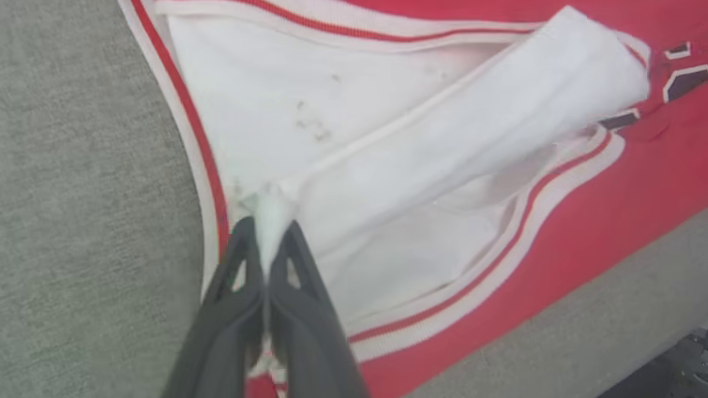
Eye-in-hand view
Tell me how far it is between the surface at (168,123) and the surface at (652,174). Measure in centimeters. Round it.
20
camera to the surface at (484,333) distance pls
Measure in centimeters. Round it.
18
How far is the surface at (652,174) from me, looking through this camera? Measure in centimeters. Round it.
22
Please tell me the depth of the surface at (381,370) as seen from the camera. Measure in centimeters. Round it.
16
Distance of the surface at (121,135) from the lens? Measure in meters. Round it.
0.14
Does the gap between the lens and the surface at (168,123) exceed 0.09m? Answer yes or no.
Yes
